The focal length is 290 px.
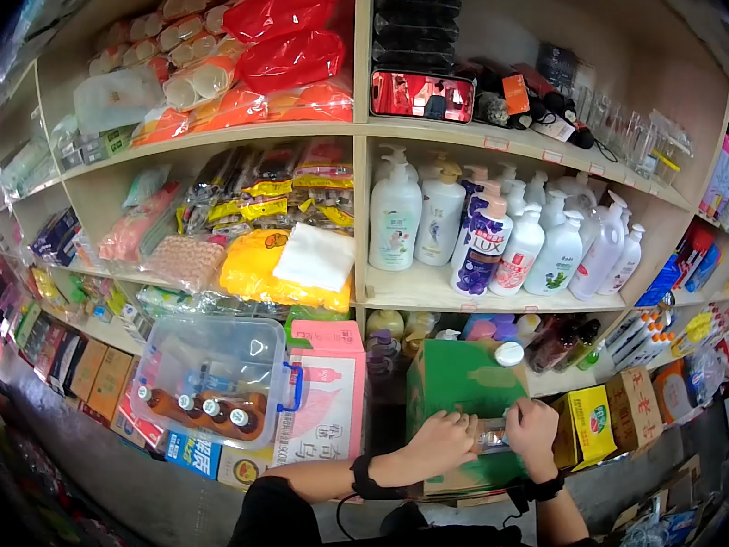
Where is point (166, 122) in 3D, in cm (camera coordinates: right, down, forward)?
(-36.3, -26.7, 36.8)

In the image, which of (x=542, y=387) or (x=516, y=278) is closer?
(x=516, y=278)

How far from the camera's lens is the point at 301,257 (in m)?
0.60

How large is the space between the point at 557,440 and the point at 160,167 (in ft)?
5.24

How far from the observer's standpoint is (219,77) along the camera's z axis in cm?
30.8

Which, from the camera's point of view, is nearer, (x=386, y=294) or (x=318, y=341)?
(x=318, y=341)

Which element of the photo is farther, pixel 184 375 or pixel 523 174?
pixel 184 375

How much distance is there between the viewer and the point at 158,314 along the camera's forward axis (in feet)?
2.37

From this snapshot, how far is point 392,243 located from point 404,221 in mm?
58

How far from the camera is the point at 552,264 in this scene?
54.0cm

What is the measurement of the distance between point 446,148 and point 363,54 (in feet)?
1.24

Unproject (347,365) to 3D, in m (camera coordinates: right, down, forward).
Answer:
(-0.034, 0.188, 0.560)

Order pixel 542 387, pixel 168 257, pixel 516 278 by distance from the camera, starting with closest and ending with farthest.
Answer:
pixel 516 278
pixel 168 257
pixel 542 387

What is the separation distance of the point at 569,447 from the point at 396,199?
967 mm

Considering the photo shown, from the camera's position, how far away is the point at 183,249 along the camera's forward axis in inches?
25.62

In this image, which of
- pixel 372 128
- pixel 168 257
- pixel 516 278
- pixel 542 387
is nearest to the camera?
pixel 372 128

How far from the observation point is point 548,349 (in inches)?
30.49

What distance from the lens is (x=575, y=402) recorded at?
28.03 inches

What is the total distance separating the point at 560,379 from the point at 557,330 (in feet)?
0.98

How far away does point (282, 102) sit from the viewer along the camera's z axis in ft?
1.14

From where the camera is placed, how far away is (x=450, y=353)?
0.53m

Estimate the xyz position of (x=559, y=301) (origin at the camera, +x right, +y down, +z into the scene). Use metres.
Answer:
(0.503, 0.078, 0.612)

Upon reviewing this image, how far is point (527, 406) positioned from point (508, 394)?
110mm
